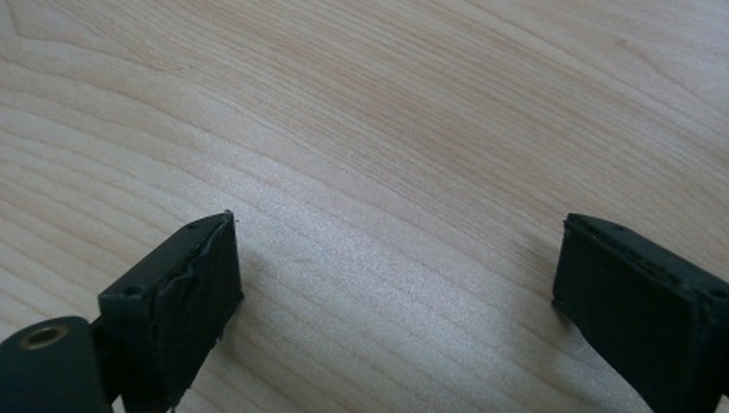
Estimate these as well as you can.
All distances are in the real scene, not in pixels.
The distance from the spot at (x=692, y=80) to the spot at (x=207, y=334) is 16.7 centimeters.
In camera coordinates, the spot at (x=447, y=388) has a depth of 9.1 centimeters.
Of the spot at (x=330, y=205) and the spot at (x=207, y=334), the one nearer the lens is the spot at (x=207, y=334).
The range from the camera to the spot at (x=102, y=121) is 12.1 centimeters.
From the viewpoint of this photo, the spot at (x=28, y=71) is 12.9 centimeters away.
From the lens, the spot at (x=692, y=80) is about 12.6 centimeters away.
